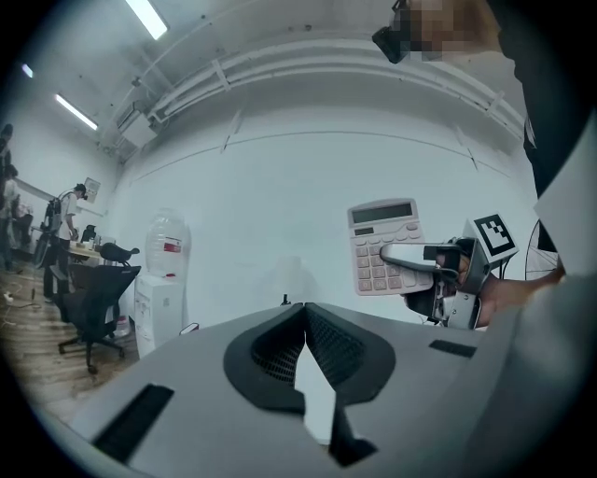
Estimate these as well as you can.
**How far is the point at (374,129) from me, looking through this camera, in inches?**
38 inches

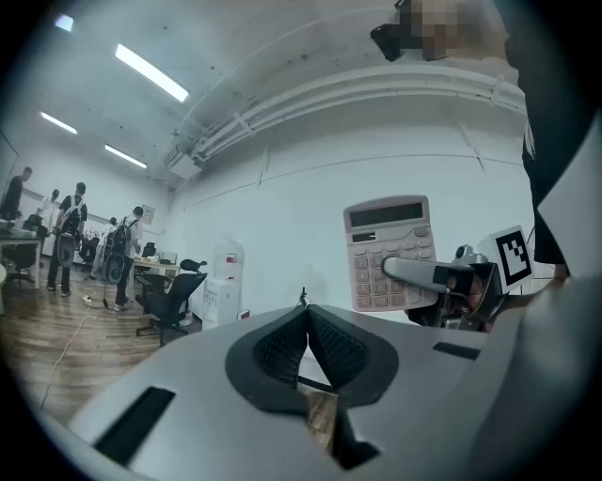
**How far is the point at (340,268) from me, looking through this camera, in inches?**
44 inches

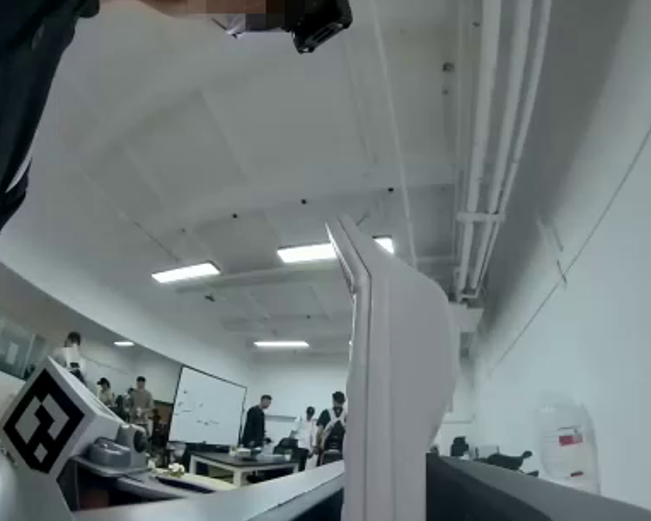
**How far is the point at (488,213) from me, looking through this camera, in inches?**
69 inches

